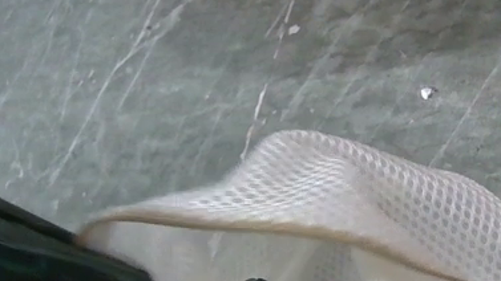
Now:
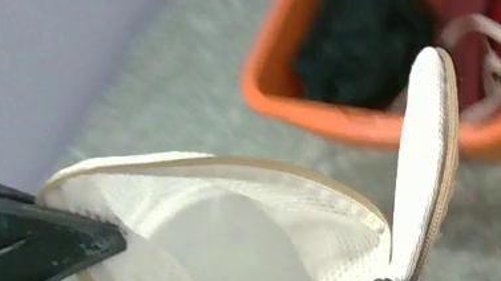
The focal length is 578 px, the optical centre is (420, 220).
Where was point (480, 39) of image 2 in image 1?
out of view
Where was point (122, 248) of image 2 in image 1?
moved
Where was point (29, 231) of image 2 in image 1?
moved
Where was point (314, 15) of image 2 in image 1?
out of view
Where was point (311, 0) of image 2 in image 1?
out of view
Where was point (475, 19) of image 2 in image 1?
out of view
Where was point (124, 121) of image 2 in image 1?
out of view
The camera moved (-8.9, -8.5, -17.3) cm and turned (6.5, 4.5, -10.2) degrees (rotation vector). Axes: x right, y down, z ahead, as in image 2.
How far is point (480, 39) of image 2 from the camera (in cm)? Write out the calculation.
Match in image 1: out of view, so can't triangulate
Estimated depth ≈ 46.7 cm
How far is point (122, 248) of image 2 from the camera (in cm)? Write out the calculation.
Match in image 1: it moved, so can't triangulate
Estimated depth ≈ 28.3 cm
